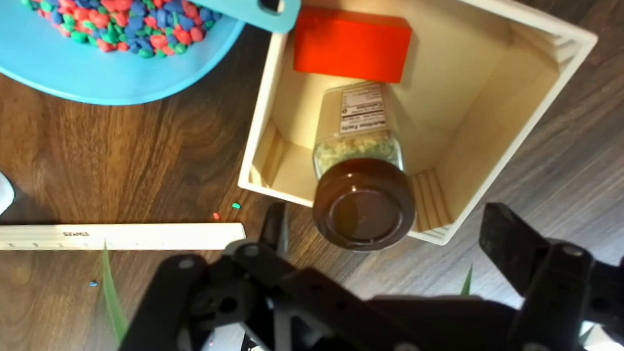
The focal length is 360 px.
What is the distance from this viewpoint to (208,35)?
0.179 m

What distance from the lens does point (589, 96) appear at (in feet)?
0.741

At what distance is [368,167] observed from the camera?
0.502ft

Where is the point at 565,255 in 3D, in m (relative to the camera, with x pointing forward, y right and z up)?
(0.110, 0.078, -0.025)

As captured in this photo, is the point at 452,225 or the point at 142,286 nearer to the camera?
the point at 452,225

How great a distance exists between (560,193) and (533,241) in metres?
0.180

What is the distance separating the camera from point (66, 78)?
186 mm

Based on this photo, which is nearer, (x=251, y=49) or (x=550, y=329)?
(x=550, y=329)

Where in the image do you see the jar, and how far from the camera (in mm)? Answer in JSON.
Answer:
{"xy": [360, 124], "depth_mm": 180}

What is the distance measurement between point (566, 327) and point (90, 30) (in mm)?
233

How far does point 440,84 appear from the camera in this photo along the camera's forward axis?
0.226 metres

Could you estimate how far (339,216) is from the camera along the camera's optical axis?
0.154m

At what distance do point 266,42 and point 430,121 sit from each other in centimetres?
11.8

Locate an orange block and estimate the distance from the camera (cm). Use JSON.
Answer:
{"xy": [352, 45], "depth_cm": 19.3}

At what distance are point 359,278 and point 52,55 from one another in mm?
285

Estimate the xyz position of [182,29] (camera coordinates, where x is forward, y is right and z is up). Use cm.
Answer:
(17.9, -6.4, 7.2)

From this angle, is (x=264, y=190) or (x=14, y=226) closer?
(x=264, y=190)

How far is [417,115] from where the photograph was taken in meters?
0.239

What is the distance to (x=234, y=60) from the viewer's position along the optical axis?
0.760 ft
